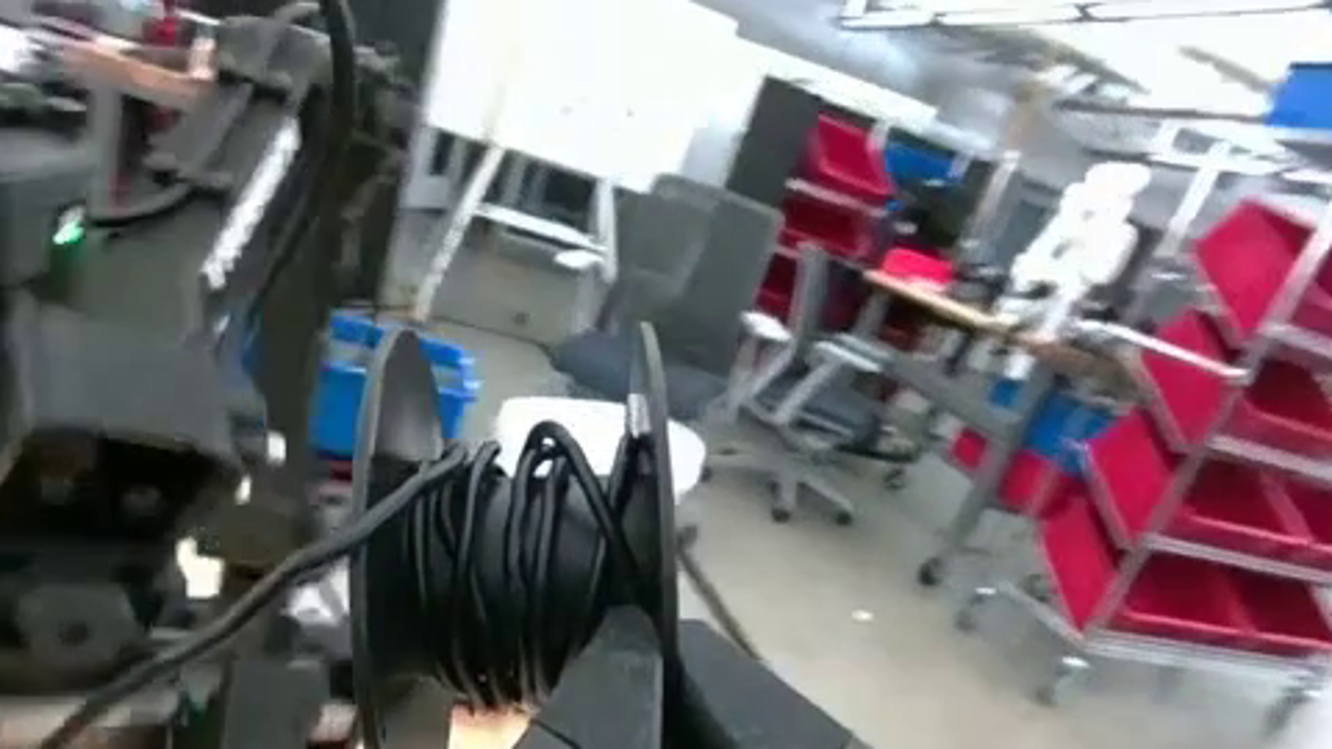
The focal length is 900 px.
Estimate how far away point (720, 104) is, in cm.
450.8
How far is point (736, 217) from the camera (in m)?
2.844
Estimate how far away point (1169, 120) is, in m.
4.745
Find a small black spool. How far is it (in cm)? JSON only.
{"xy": [534, 567], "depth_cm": 12.0}
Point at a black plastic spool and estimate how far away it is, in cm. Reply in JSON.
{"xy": [412, 686], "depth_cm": 12.4}
